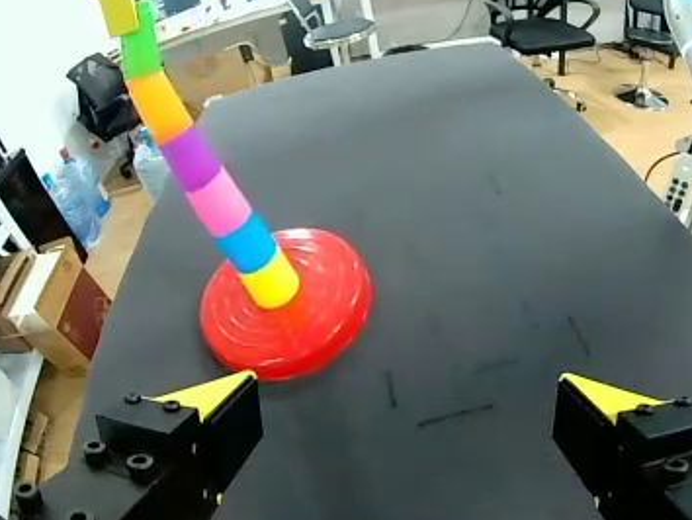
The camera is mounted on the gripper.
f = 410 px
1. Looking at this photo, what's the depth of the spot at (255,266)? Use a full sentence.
Judging by eye, the spot at (255,266) is 35.2cm from the camera.
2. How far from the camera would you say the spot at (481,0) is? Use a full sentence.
The z-distance from the camera to the spot at (481,0) is 229.5cm.
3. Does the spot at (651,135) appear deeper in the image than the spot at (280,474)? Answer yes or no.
Yes
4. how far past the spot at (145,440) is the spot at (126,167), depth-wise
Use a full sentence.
Along the optical axis, the spot at (126,167) lies beyond the spot at (145,440) by 260.3cm.
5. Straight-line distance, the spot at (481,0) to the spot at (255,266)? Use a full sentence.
The segment joining the spot at (481,0) and the spot at (255,266) has a length of 279.6cm.
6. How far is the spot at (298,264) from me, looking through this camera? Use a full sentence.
From where the picture was taken, the spot at (298,264) is about 41.5cm away.
